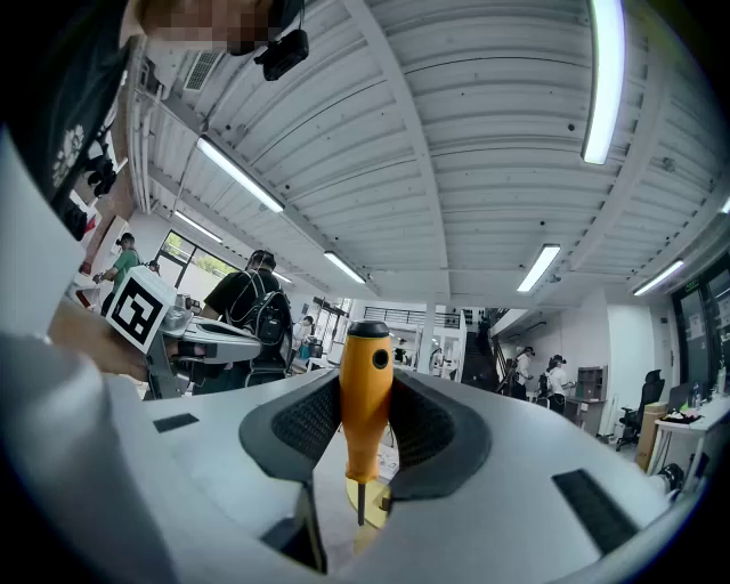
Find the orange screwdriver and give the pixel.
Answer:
(366,394)

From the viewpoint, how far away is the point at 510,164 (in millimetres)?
1101

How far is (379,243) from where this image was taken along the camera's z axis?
9.256 feet

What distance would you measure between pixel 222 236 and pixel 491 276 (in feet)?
20.719

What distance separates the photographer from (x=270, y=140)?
4.605ft

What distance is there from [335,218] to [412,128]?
168.8 cm

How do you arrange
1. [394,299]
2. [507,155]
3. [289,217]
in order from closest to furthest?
1. [507,155]
2. [289,217]
3. [394,299]

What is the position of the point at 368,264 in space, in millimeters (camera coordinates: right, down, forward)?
(61, -493, 3578)

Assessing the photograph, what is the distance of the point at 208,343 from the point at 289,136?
6.867 ft

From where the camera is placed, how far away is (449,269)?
2.583 metres

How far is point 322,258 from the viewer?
388.9cm

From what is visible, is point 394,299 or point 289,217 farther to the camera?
point 394,299

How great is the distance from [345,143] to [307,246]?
2445 mm

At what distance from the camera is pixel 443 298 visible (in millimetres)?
4105

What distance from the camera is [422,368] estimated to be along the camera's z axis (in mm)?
3601

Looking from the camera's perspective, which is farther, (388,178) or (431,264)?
(431,264)

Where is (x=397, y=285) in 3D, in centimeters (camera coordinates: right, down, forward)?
(79.2, -5.2, 433.3)

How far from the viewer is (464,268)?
258.6cm
